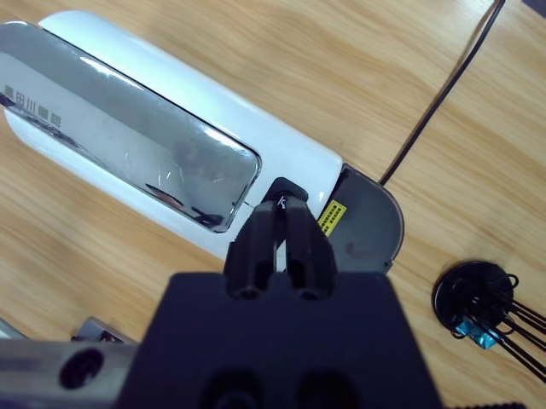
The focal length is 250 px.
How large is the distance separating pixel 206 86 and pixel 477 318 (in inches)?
15.53

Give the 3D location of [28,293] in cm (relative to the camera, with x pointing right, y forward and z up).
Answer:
(-40.9, 40.0, -12.6)

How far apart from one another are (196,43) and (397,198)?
337mm

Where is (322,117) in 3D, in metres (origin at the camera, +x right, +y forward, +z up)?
(0.057, 0.335, 0.131)

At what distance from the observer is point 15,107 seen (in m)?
0.136

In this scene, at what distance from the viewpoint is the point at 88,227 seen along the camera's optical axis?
0.377m

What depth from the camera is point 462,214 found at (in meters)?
0.343

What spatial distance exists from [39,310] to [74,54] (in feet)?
1.512

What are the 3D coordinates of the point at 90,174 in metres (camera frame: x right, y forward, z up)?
(-0.111, 0.148, 0.025)

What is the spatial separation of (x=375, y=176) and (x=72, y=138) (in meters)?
0.319

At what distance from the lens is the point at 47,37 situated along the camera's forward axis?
13.1 centimetres

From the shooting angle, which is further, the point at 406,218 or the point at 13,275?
the point at 13,275

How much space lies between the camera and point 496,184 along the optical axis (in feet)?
1.096

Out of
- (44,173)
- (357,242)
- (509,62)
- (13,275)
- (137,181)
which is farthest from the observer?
(13,275)

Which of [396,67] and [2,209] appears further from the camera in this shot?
[2,209]

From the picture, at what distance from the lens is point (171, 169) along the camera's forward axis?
135mm

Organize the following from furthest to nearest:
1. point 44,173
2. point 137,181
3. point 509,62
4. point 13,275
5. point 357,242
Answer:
point 13,275 > point 44,173 > point 509,62 > point 357,242 > point 137,181

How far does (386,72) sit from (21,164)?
53.5cm

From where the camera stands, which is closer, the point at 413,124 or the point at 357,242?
the point at 357,242

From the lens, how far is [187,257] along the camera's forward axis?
1.232 ft

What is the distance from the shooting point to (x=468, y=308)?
0.339 metres

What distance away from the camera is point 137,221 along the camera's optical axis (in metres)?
0.371

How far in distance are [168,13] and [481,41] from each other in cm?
40.1
